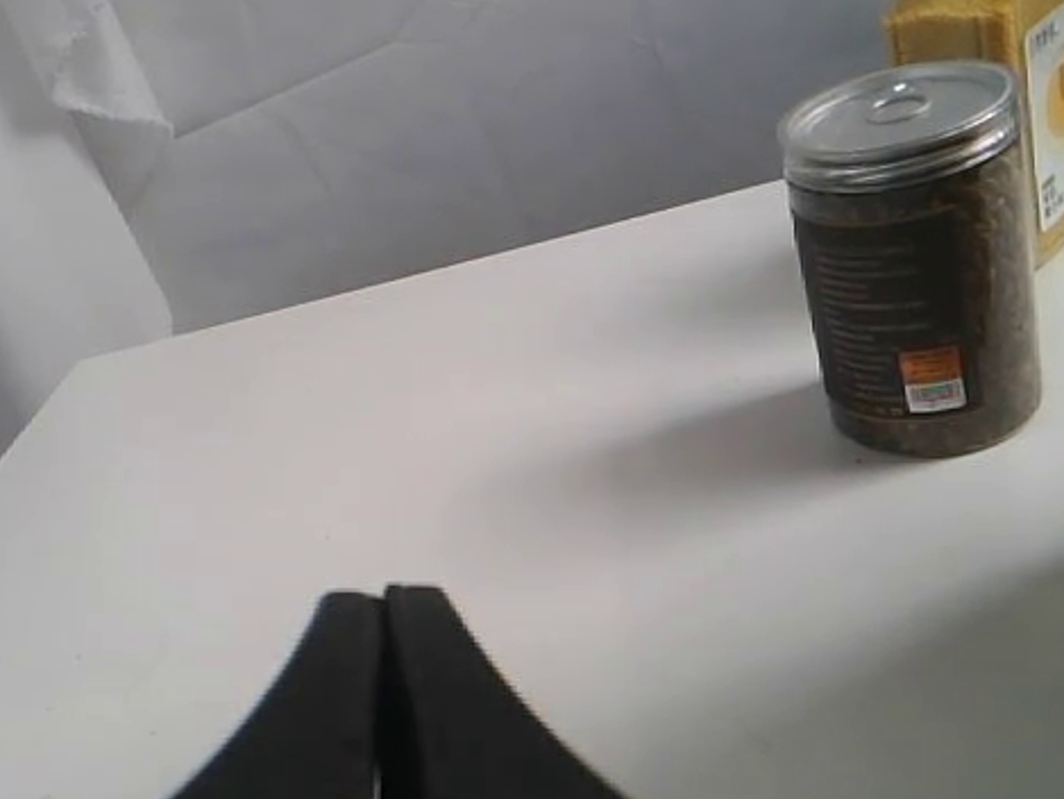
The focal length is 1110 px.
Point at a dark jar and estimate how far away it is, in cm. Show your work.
Pixel: (915, 264)
Opposite edges: (893, 67), (946, 456)
Apparent size = √((946 − 893)² + (456 − 67)²) = 393 px
Actual size ≈ 13.4 cm
Distance from the camera = focal length × actual size / apparent size = 1110 × 13.4 / 393 = 37.8 cm
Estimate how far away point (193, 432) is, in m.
0.622
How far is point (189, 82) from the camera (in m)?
0.815
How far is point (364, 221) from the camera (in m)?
0.869
